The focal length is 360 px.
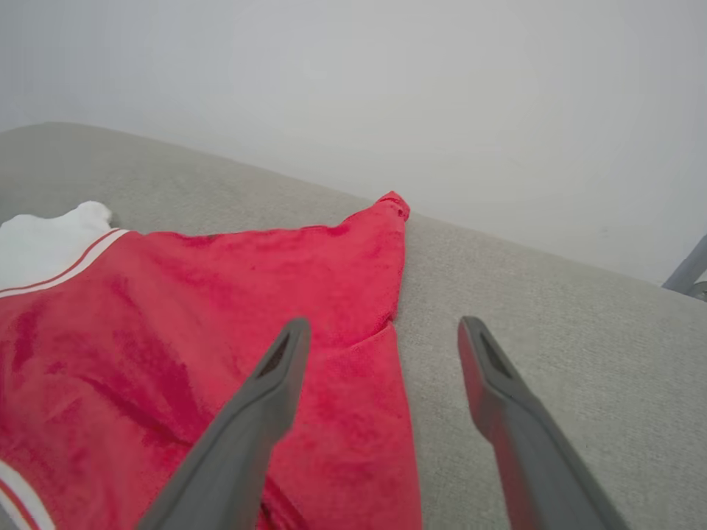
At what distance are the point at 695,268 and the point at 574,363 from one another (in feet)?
1.344

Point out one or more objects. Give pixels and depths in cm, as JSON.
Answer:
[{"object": "garment", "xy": [160, 330], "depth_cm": 26.0}]

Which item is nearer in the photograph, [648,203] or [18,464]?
[18,464]

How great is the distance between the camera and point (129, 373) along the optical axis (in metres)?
0.246

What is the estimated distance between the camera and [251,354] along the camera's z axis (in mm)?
254

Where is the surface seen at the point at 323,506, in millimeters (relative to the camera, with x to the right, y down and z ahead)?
(-15, 124, 184)

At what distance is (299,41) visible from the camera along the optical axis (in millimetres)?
468

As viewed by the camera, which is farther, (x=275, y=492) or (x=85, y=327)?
(x=85, y=327)

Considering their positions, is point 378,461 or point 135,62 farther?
point 135,62

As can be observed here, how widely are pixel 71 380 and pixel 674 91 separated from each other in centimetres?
58.2

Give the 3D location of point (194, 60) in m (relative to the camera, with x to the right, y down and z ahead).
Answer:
(-0.240, -0.308, 0.548)

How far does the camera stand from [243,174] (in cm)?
45.9

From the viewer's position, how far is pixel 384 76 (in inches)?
17.85

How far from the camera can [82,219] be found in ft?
1.233

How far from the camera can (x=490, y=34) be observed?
1.245 feet

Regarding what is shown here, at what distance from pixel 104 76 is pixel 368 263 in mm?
647

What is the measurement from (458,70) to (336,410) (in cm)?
39.5

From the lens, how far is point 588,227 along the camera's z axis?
18.52 inches
